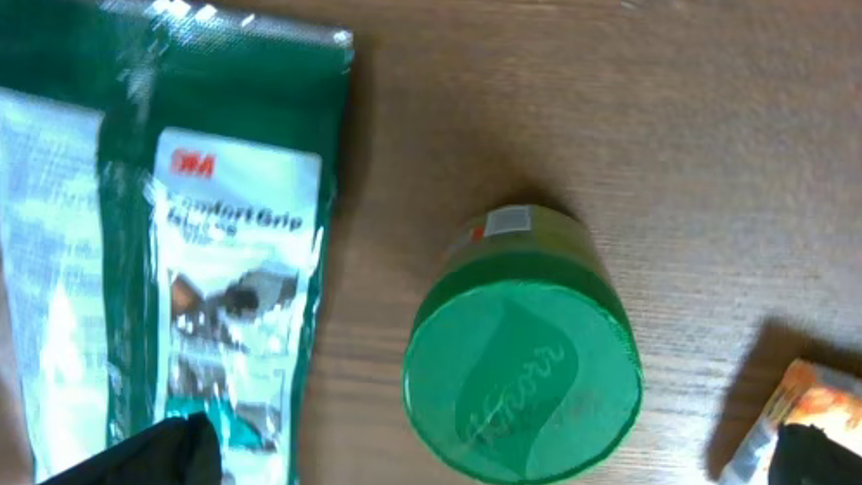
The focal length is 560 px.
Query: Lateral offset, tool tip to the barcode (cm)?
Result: 1.1 centimeters right
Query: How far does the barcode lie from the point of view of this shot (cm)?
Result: roughly 19.6 centimeters
